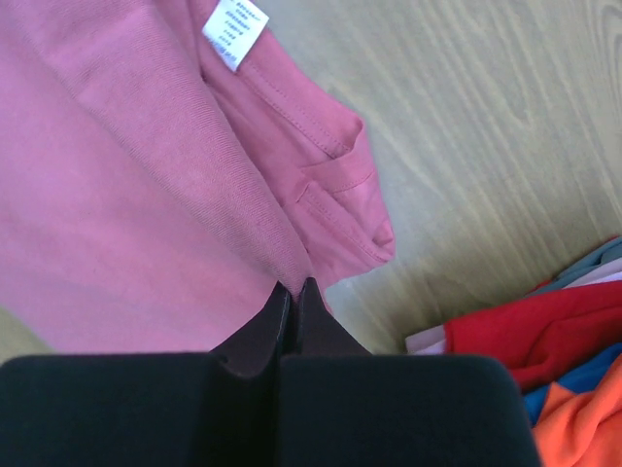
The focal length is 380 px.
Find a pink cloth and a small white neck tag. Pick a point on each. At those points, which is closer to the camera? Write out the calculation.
Pink cloth: at (171, 184), depth ≈ 15.3 cm
Small white neck tag: at (236, 23), depth ≈ 20.6 cm
Depths: 15.3 < 20.6
Answer: pink cloth
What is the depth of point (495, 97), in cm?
23.6
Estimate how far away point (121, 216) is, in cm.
20.5
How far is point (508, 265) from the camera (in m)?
0.262
